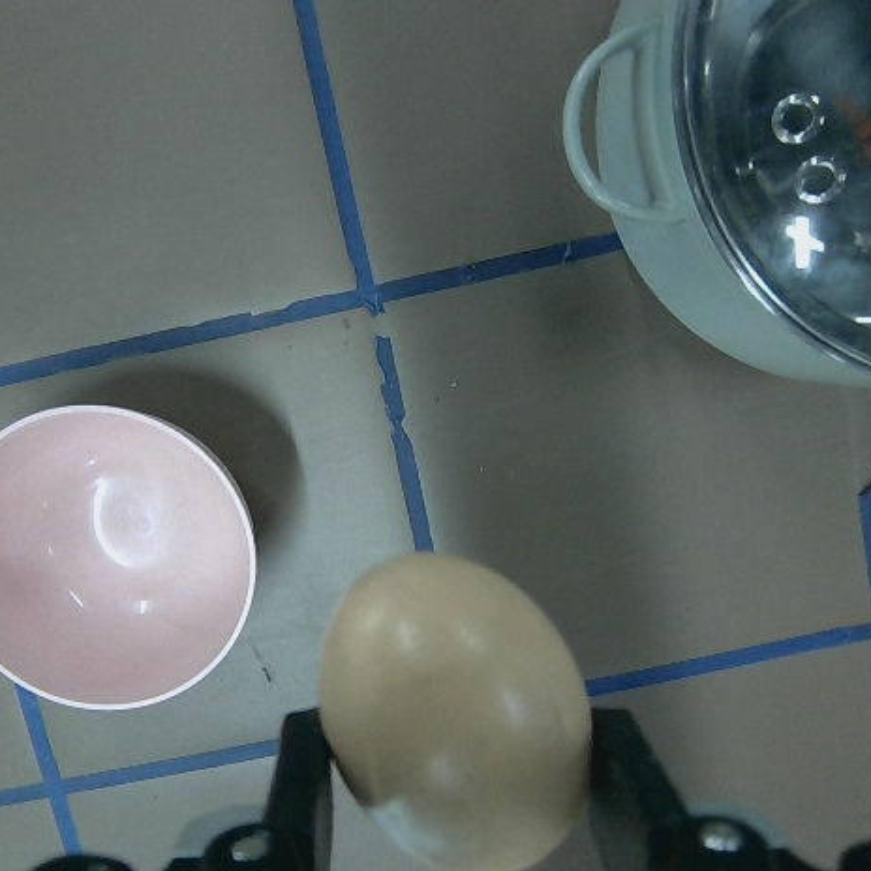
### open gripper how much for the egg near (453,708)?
4.5 cm

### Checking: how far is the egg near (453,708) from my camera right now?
14.7 cm

